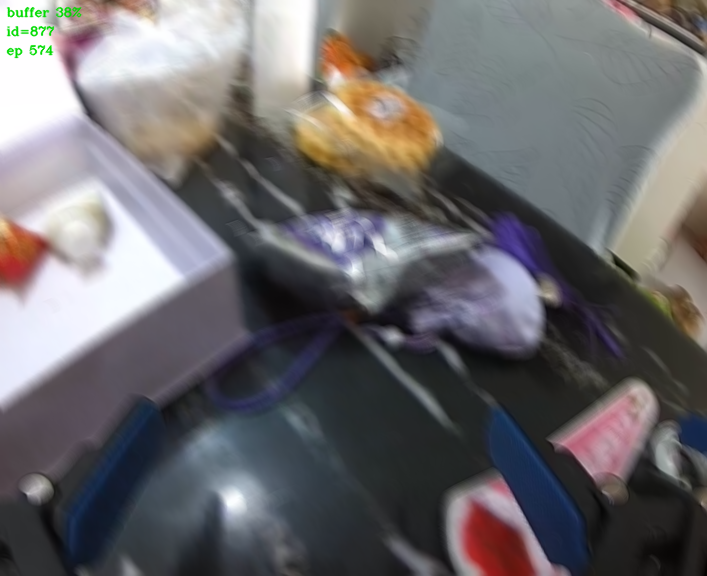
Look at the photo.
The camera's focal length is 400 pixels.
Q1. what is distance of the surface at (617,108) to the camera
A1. Maybe 40.9 centimeters.

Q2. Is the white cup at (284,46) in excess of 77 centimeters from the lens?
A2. No

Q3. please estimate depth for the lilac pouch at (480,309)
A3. Estimated at 19.6 centimeters.

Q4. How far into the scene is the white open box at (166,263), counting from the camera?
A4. 22.3 centimeters.

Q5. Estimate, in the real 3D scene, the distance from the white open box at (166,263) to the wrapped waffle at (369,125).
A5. Looks like 16.8 centimeters.

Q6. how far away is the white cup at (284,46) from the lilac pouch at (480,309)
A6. Roughly 28.1 centimeters.

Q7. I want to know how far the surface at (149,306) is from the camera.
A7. Depth: 13.5 centimeters.

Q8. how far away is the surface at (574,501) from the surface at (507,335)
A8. Roughly 13.7 centimeters in a straight line.

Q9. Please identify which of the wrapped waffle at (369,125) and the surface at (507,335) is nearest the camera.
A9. Closer: the surface at (507,335)

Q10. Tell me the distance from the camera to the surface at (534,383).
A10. Somewhere near 20.3 centimeters.

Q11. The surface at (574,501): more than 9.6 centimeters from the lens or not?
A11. No

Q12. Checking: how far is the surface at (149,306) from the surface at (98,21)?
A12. Close to 45.5 centimeters.

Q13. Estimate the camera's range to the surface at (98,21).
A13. The depth is 33.7 centimeters.

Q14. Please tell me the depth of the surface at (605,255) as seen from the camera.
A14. Roughly 48.3 centimeters from the viewpoint.

